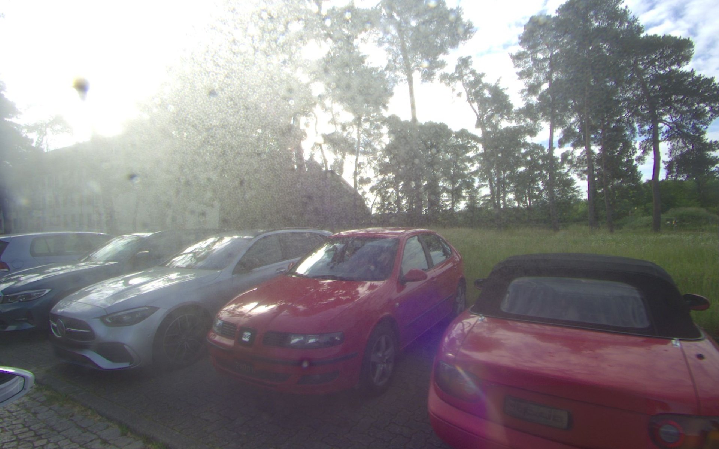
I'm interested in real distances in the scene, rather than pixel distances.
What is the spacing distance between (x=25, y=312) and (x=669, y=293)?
7.13 metres

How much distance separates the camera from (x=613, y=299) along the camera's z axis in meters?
3.27

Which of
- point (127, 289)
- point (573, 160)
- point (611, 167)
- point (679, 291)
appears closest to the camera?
point (679, 291)

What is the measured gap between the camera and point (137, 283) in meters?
4.29

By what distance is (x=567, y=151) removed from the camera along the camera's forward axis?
46.2 metres

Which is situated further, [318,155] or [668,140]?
[668,140]

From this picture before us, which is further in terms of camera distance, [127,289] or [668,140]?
[668,140]

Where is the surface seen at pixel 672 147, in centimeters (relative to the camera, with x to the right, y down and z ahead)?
(3140, -809, 3697)

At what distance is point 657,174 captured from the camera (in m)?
36.0

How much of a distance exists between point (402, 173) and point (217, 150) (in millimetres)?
28237

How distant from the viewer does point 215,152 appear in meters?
27.7

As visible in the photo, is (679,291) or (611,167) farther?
(611,167)

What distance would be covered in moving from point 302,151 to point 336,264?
8.68 meters

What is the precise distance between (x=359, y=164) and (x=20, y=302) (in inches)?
2075

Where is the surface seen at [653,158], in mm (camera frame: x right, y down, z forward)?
(28977, -6910, 36294)

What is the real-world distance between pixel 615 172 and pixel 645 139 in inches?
386

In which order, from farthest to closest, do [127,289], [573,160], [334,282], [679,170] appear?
[573,160]
[679,170]
[127,289]
[334,282]

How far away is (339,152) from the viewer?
44.3 feet

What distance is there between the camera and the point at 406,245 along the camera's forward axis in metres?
4.36

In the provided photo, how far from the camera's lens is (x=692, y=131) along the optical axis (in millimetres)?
36483

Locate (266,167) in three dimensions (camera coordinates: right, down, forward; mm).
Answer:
(-2904, -1912, 11382)

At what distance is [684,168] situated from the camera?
34.4m

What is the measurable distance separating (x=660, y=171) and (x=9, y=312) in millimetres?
46619
